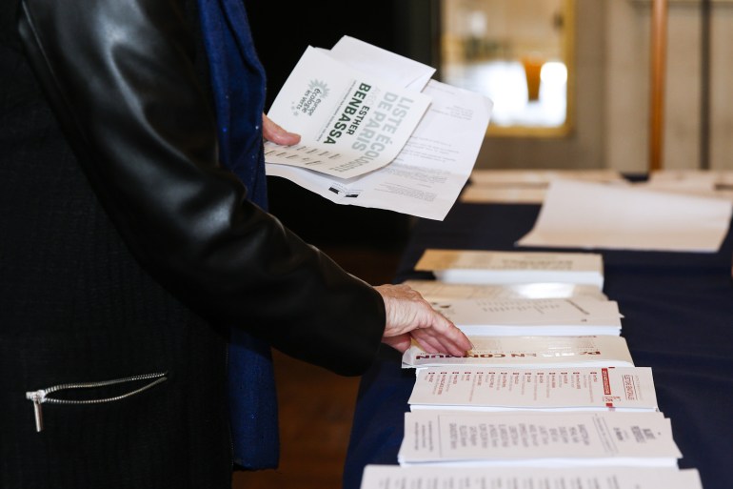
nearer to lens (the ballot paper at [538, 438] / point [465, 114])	ballot paper at [538, 438]
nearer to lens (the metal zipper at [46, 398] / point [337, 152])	metal zipper at [46, 398]
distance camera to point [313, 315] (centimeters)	114.5
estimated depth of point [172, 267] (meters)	1.089
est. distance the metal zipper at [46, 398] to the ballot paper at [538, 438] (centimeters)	39.4
